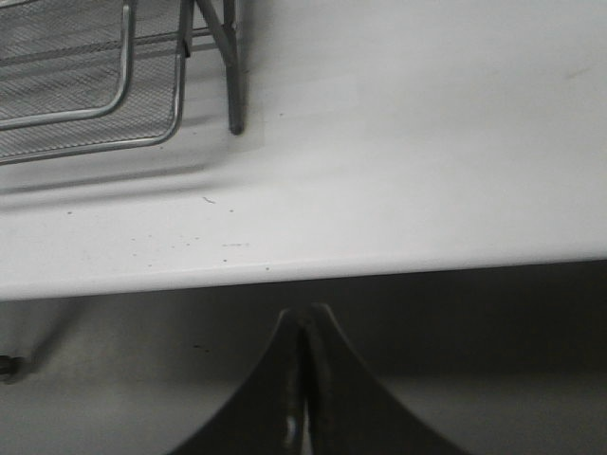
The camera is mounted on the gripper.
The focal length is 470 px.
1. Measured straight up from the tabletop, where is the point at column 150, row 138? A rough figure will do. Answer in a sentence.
The point at column 150, row 138 is 47 mm above the tabletop.
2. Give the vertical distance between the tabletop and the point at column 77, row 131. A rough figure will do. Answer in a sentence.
The point at column 77, row 131 is 21 mm above the tabletop.
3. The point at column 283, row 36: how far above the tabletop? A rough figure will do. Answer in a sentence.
Relative to the tabletop, the height of the point at column 283, row 36 is 0 mm.
